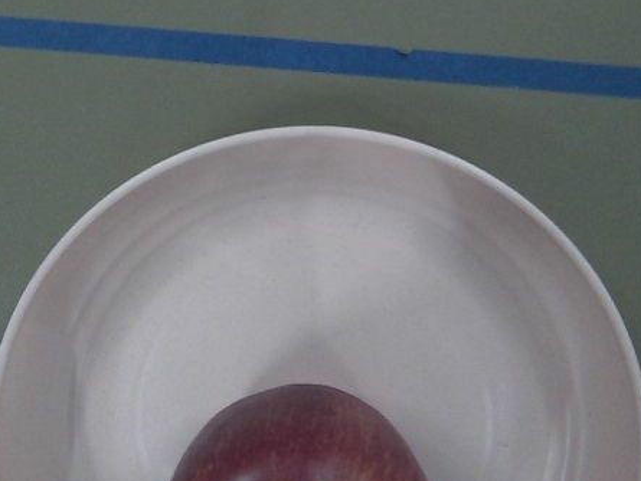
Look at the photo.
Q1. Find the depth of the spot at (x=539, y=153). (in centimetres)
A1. Roughly 23 cm.

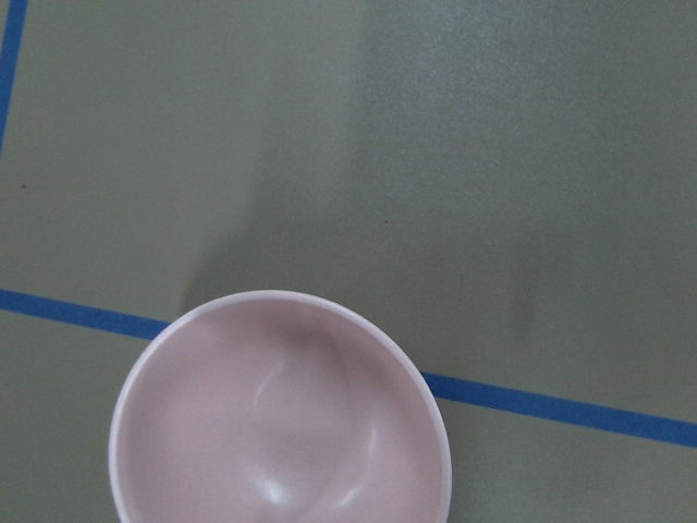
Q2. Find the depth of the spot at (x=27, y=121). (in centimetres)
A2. Roughly 25 cm.

